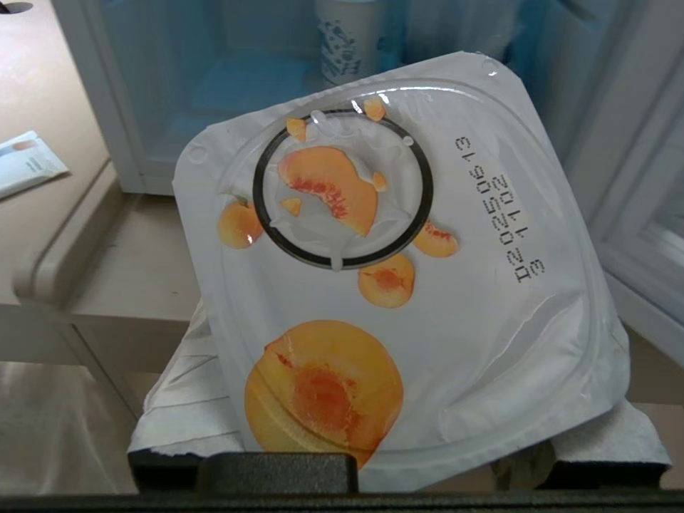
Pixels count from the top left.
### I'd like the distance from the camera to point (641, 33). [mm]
238mm

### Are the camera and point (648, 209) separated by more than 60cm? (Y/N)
N

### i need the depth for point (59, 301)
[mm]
330mm

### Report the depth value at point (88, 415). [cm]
65.6cm

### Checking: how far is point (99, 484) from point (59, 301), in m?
0.501m

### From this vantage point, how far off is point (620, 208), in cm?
29.4cm

